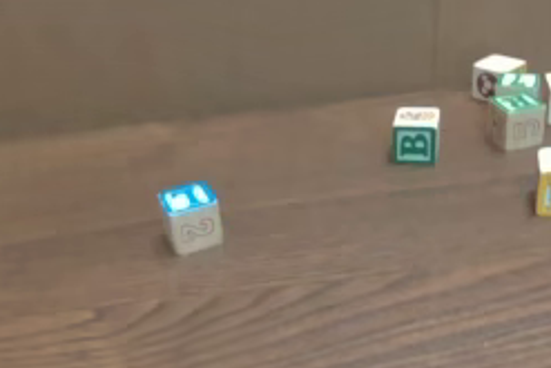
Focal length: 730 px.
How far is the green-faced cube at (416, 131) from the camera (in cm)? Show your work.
Real span ≈ 3.9 cm
Endpoints: (416, 108), (416, 163)
Span in the image = 163 - 108 = 55 px
Distance = focal length · real span / span in the image = 730 · 3.9 / 55 = 51.8 cm
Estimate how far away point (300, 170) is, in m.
0.52
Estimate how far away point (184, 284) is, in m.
0.42
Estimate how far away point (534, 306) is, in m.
0.37
